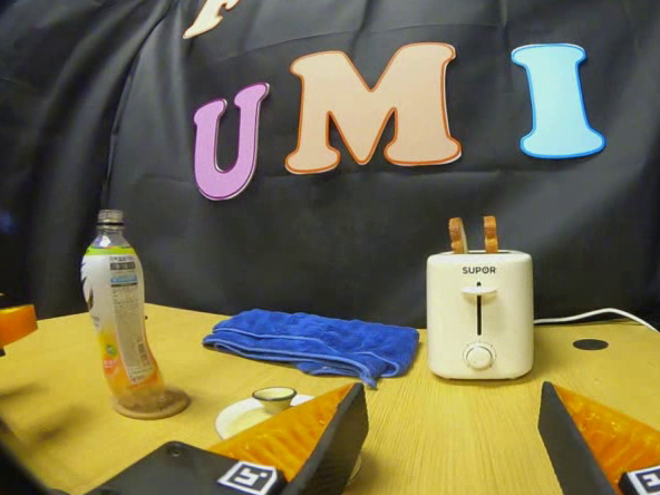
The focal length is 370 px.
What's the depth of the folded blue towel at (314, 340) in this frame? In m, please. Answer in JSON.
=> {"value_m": 0.524}
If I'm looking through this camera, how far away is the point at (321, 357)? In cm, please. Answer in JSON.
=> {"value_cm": 47.0}
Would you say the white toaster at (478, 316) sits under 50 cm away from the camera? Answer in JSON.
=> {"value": true}
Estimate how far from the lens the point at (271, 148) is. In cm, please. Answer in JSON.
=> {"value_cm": 87.3}
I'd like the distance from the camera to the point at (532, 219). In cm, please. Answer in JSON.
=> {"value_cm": 60.4}
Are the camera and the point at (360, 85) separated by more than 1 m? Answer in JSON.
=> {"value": false}
